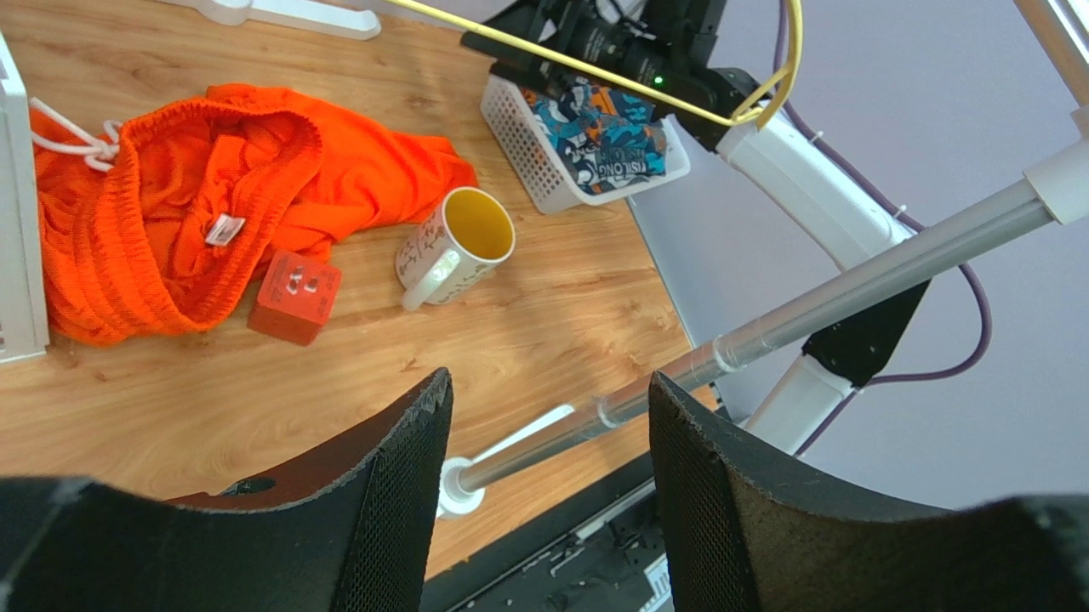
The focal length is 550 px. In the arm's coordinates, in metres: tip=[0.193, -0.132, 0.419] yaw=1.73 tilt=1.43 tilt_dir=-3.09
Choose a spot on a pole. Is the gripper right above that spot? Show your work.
Pole: pixel (1007, 215)
Spot straight below the gripper: (237, 540)
Error right in the image ≈ 0.161 m
Error up in the image ≈ 0.083 m
Image right, in the arm's axes = (cos(yaw), sin(yaw)) = (cos(1.73), sin(1.73)) = (-0.159, 0.987)
Image up, in the arm's axes = (-sin(yaw), cos(yaw)) = (-0.987, -0.159)
Move = error right × image right + error up × image up = 0.161 × (-0.159, 0.987) + 0.083 × (-0.987, -0.159) = (-0.108, 0.146) m
Target = tip + move = (0.193, -0.132) + (-0.108, 0.146) = (0.085, 0.014) m
Length of the move = √((-0.108)² + 0.146²) = 0.182 m
Lined up (within 0.02 m)? 0.182 ≥ 0.02, so no
